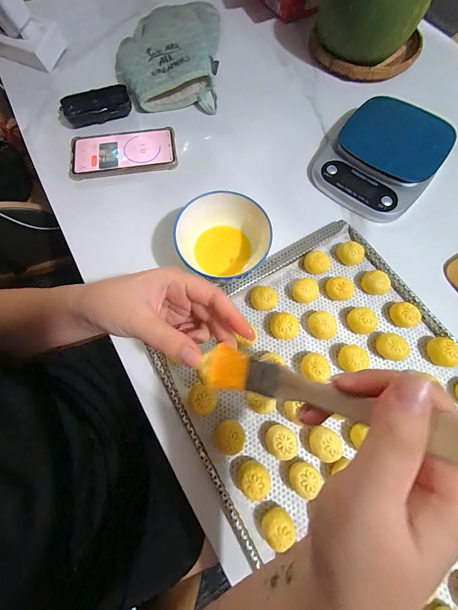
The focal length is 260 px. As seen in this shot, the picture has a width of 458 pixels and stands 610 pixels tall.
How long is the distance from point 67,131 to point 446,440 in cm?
57.8

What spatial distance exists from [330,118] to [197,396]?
480mm

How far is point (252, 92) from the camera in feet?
1.340

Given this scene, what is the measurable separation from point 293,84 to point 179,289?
1.516ft

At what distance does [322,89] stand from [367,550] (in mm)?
580

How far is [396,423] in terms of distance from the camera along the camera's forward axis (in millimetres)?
117

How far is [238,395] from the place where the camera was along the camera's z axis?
0.986 ft

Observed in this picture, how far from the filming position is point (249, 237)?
340 mm

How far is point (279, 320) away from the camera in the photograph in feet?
0.997

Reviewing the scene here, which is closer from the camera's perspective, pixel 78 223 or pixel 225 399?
pixel 225 399

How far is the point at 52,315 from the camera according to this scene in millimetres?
234

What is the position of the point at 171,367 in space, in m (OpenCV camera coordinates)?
(-0.069, 0.071, 0.301)

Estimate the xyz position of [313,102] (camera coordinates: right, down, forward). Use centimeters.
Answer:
(14.2, -34.7, 42.3)

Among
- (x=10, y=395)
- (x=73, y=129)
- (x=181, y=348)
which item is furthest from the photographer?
(x=73, y=129)

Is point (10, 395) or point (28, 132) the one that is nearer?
point (10, 395)

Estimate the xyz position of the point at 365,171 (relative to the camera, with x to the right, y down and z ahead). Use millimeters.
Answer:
(197, -196, 373)

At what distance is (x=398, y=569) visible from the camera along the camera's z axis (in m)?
0.112

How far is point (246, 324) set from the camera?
7.60 inches

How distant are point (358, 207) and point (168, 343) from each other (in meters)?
0.339

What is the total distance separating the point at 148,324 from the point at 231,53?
22.00 inches

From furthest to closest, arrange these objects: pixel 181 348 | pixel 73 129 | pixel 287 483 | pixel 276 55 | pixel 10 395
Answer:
pixel 276 55, pixel 73 129, pixel 10 395, pixel 287 483, pixel 181 348

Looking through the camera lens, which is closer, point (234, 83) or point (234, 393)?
point (234, 393)

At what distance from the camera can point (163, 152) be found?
0.374 metres
